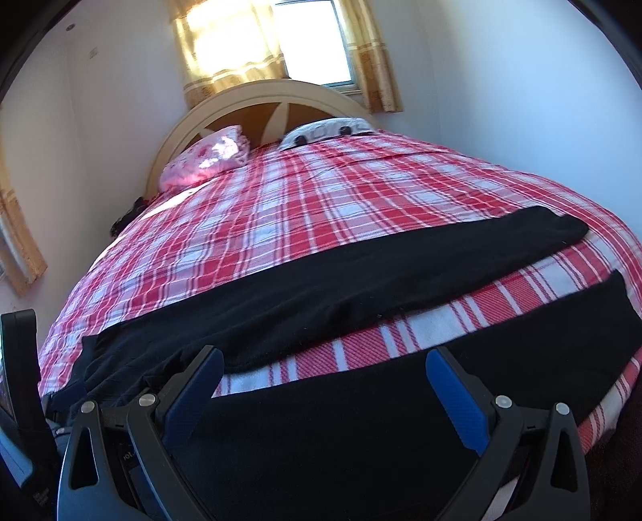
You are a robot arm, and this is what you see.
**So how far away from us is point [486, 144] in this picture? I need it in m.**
Relative to the camera, point [486, 144] sits at a depth of 1.219 metres.

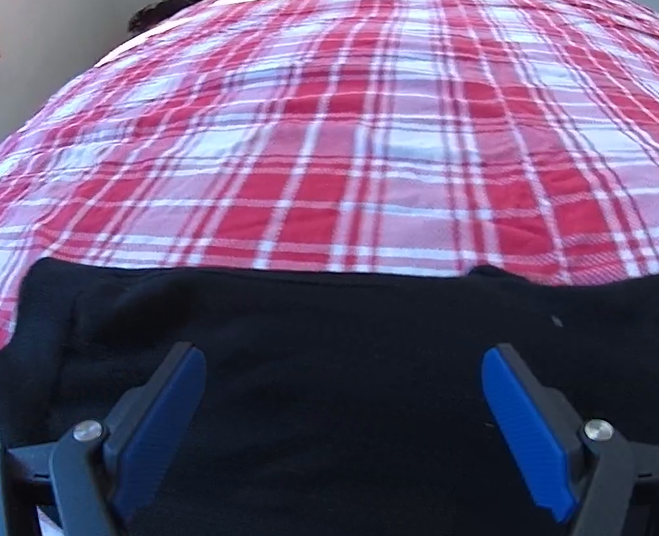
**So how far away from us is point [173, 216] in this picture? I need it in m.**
Relative to the camera, point [173, 216] sits at a depth of 0.252 metres.

